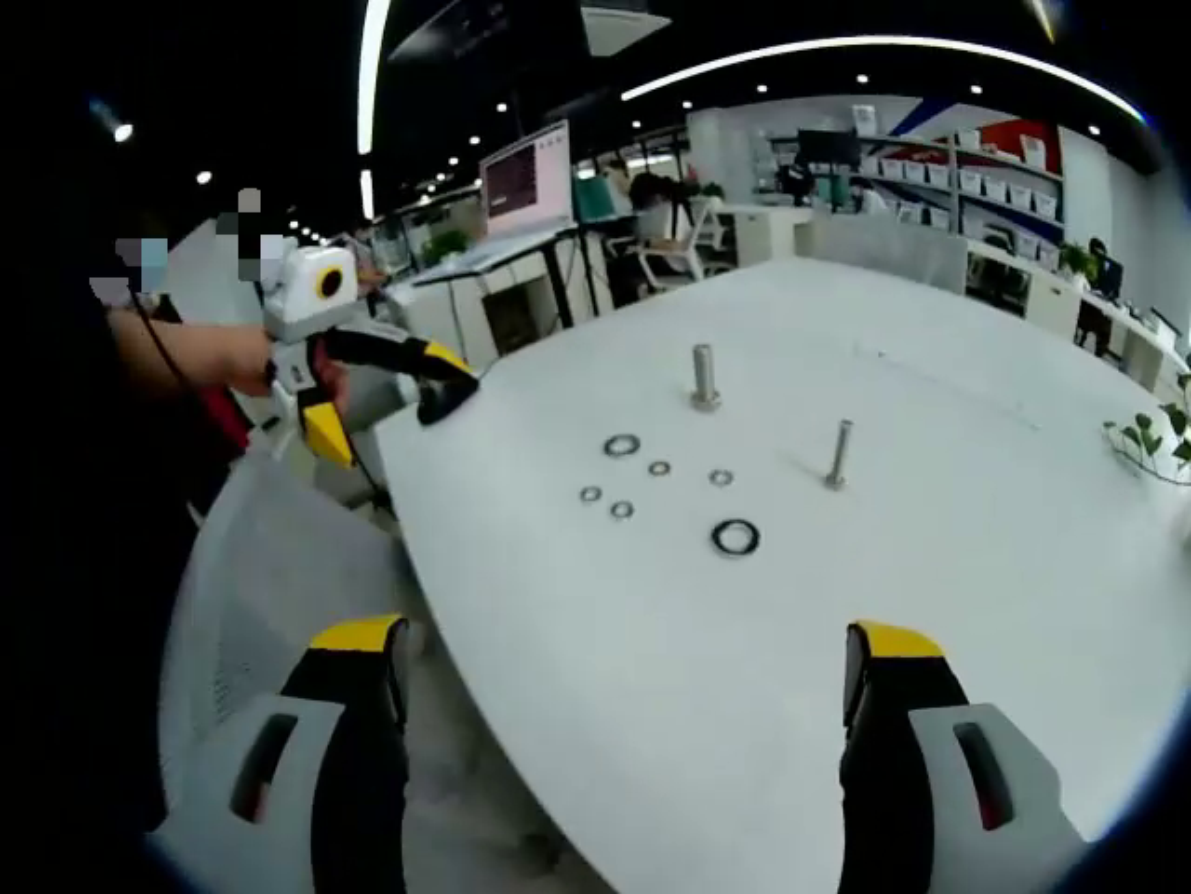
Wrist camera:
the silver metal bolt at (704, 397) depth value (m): 0.377
